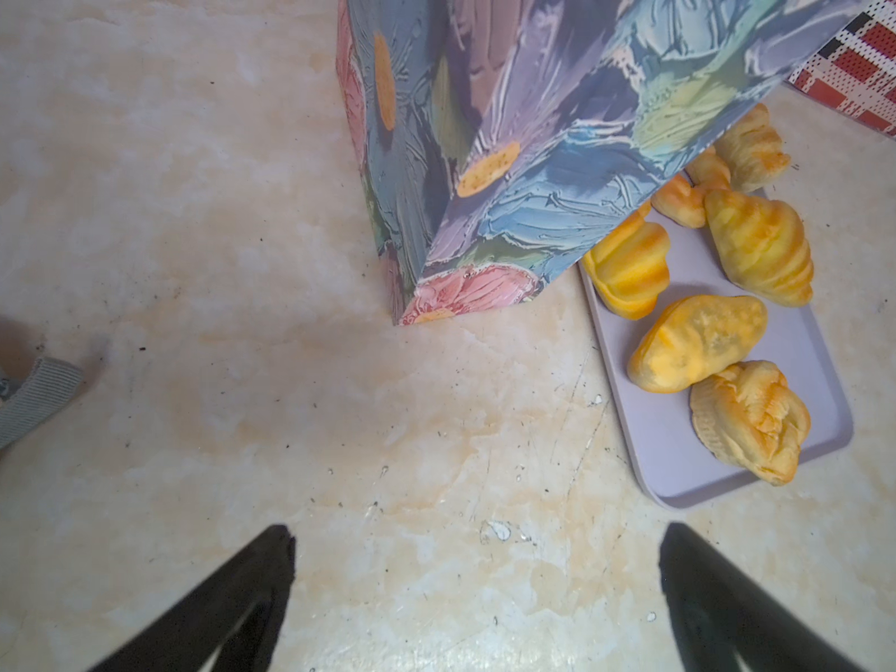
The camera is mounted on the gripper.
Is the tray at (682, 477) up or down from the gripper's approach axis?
Move the gripper down.
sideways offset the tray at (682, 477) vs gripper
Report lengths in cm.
From here, 16.6 cm to the right.
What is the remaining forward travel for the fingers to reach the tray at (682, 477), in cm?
Close to 15.6 cm.
